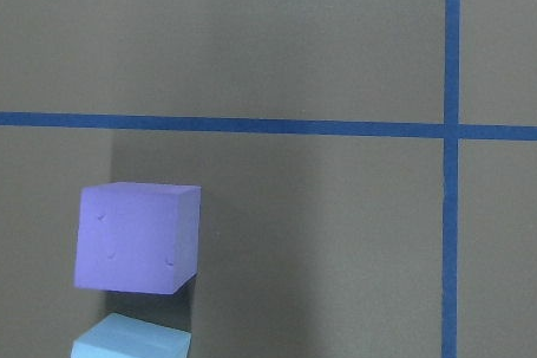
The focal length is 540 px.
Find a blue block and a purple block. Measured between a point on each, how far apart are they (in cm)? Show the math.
Blue block: pixel (123, 351), depth ~ 32.7 cm
Purple block: pixel (138, 227), depth ~ 32.8 cm
Offset across the image ~ 7.5 cm
Depth offset = 32.8 - 32.7 = 0.1 cm
Total distance = sqrt(offset across the image**2 + depth offset**2) = sqrt(7.5**2 + 0.1**2) = 7.5 cm
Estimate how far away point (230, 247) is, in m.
0.38
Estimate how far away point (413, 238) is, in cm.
37.2
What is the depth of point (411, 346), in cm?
36.6
